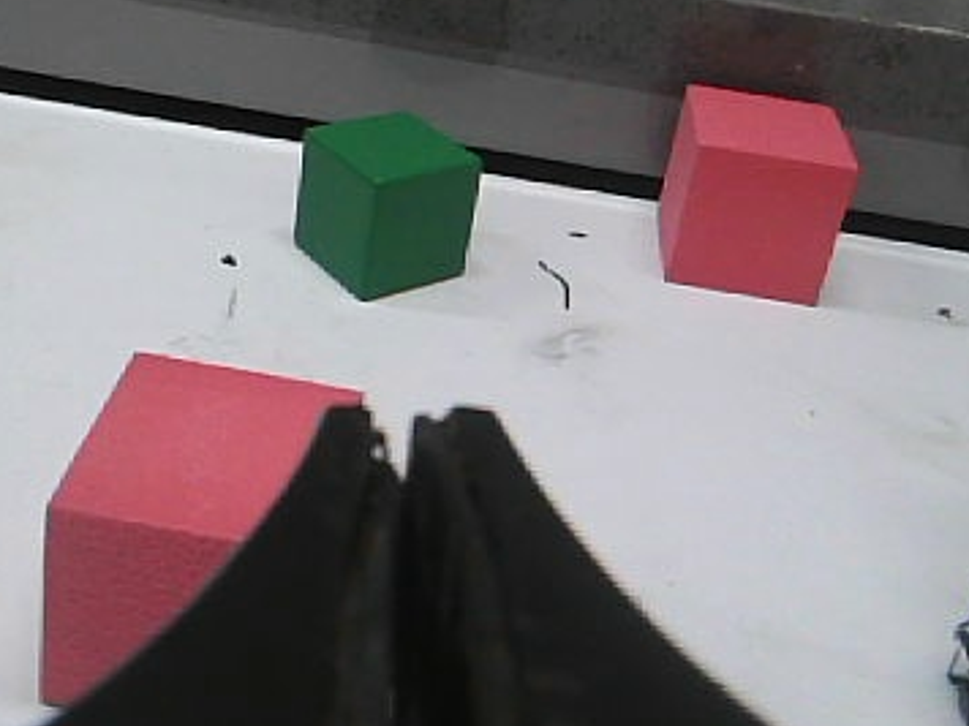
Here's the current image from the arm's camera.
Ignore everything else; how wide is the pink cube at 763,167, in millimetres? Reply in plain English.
The real width of the pink cube at 763,167 is roughly 69 mm.

